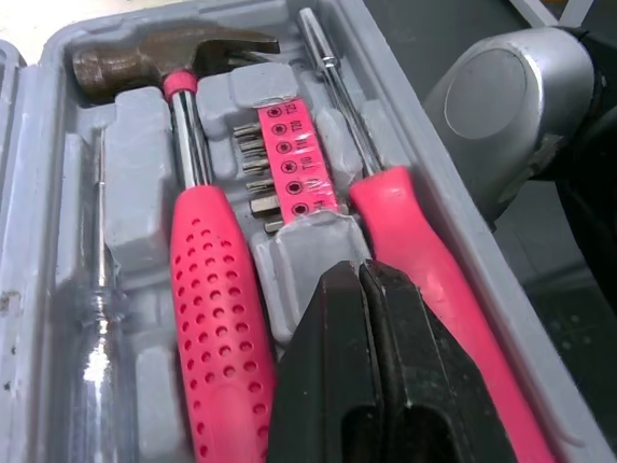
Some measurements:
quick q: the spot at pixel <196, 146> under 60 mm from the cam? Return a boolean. false
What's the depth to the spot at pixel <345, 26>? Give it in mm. around 155 mm
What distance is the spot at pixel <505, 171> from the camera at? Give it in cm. around 26.8 cm
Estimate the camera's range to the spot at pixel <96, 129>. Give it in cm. around 14.3 cm
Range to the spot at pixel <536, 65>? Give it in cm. around 23.5 cm
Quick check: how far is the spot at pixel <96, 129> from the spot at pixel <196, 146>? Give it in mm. around 38 mm
